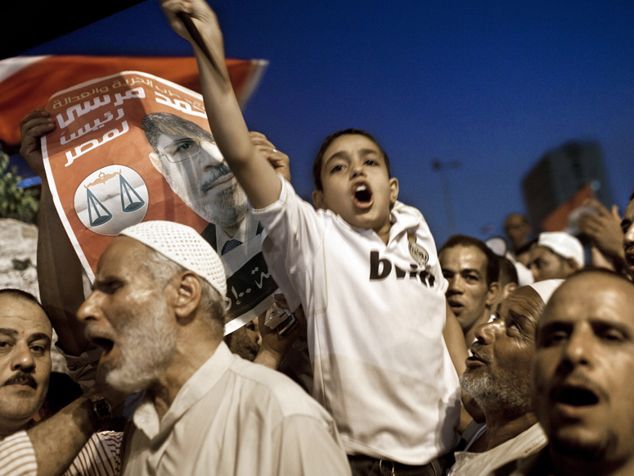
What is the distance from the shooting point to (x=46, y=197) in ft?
9.29

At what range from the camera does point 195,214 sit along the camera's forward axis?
2727 millimetres

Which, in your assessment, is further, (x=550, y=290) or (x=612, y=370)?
(x=550, y=290)

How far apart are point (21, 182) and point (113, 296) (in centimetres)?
164

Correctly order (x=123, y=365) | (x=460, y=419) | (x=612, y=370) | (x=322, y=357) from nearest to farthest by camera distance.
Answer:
(x=612, y=370)
(x=123, y=365)
(x=322, y=357)
(x=460, y=419)

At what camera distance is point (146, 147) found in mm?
2745

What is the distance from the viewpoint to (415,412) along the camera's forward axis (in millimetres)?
2351

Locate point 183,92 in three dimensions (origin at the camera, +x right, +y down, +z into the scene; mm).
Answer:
(-721, -787, 3131)

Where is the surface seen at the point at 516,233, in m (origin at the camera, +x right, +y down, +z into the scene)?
(2.67, -0.07, 7.87)

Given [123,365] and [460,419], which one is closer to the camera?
[123,365]

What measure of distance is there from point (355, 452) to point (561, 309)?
1069mm

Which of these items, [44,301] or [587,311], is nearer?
[587,311]

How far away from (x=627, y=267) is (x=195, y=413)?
10.4 feet

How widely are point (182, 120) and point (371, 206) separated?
1.06 meters

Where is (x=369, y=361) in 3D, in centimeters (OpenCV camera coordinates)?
(21, 49, 231)

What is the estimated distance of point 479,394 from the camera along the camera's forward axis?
2.48 meters

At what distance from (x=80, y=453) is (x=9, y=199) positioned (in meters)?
5.34

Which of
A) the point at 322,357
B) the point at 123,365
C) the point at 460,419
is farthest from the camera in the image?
the point at 460,419

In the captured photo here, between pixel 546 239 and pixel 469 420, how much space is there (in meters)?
3.78

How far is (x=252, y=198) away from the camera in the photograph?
220 centimetres

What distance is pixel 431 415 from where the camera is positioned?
2415 millimetres

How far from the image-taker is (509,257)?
21.5 ft

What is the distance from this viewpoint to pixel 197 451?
1805 millimetres
